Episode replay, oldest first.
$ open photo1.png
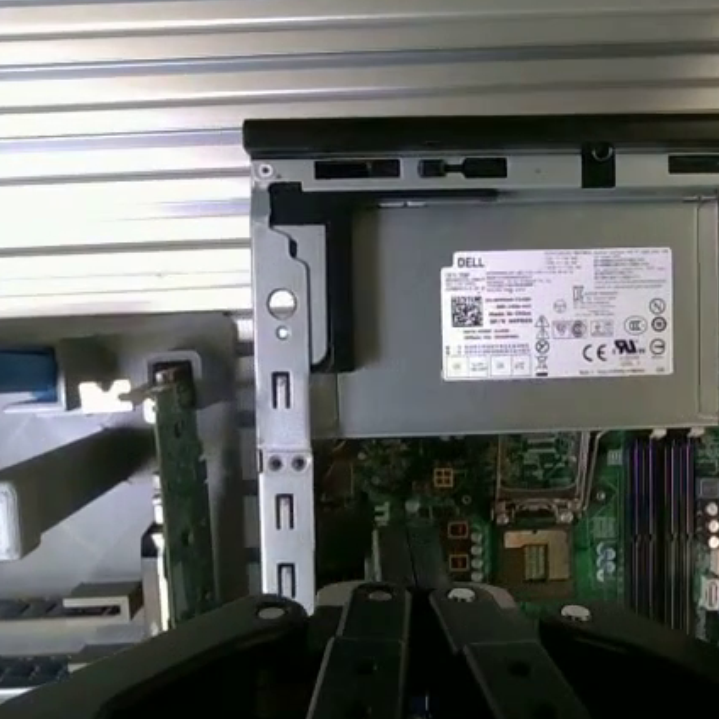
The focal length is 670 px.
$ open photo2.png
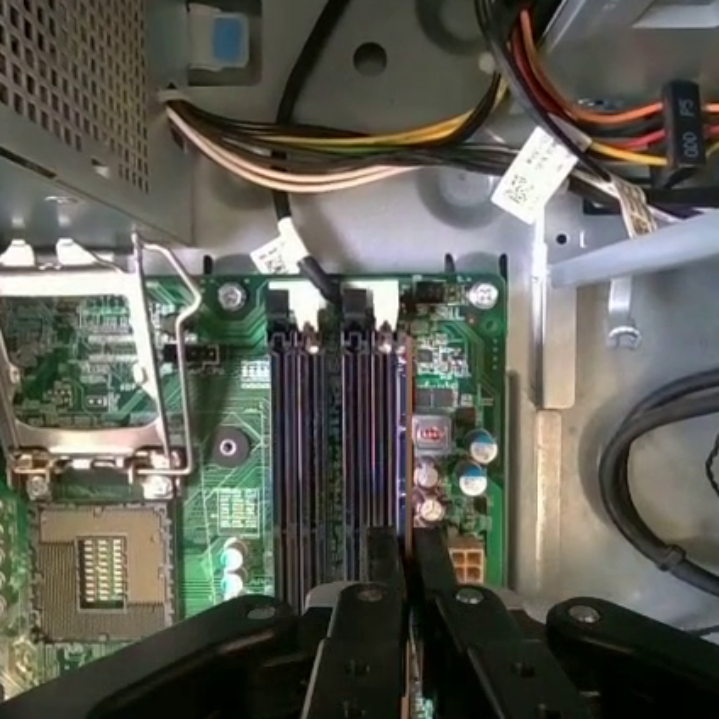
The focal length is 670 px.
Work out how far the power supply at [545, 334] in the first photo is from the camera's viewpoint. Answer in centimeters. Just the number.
22.4
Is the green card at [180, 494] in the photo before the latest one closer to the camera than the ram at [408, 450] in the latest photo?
No.
